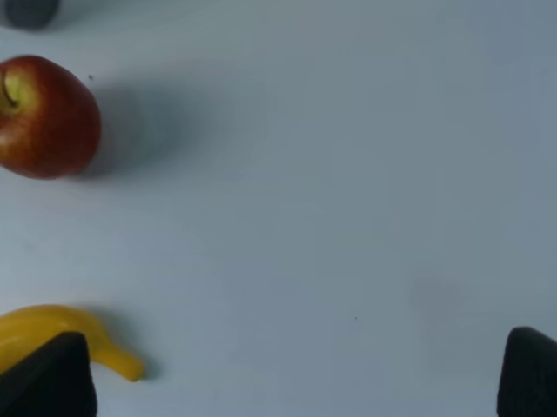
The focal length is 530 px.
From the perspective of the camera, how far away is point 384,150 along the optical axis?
38.6 centimetres

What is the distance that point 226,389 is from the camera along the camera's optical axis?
36.3 cm

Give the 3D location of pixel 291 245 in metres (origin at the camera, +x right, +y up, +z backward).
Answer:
(0.008, -0.025, -0.378)

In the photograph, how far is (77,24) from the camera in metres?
0.418

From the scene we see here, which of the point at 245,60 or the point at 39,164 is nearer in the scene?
the point at 39,164

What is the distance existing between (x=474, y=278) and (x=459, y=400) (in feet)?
0.266

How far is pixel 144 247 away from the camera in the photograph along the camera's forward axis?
38.5cm

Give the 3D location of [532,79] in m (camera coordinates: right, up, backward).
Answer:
(0.182, 0.095, -0.388)

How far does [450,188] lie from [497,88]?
8.2 cm

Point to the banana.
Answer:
[52,335]

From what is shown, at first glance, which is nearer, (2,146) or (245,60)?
(2,146)

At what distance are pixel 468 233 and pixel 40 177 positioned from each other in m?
0.295

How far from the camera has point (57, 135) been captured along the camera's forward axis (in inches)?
13.33

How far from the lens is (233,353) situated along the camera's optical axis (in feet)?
1.205

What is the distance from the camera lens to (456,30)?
1.305 feet

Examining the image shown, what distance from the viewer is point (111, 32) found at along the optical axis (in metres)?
0.416

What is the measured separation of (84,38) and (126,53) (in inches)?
1.40
